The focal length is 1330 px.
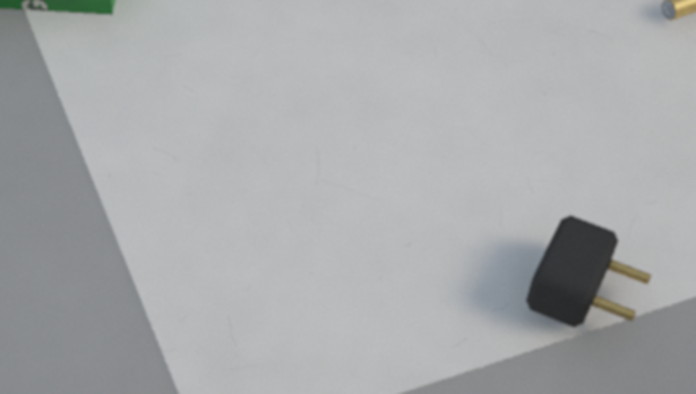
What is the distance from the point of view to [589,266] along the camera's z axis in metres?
0.496

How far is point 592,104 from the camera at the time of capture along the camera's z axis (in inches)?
22.99

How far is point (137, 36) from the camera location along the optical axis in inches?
23.46

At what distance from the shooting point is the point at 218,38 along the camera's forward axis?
59.8 centimetres

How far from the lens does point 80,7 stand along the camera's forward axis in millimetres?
600

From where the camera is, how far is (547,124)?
1.886ft

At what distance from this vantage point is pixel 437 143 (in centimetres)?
56.4
